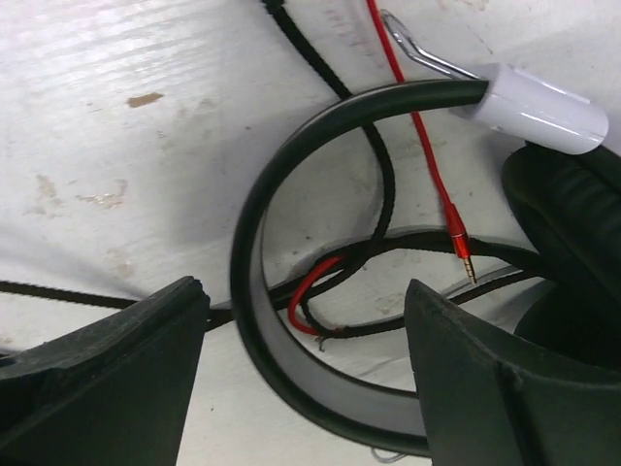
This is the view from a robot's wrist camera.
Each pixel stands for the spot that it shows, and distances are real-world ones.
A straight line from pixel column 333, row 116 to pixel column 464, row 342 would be 7.7 cm long.
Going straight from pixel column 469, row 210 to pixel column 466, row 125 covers 3.8 cm.
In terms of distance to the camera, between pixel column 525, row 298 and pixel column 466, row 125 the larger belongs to pixel column 525, row 298.
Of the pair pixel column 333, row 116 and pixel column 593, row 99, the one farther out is pixel column 593, row 99.
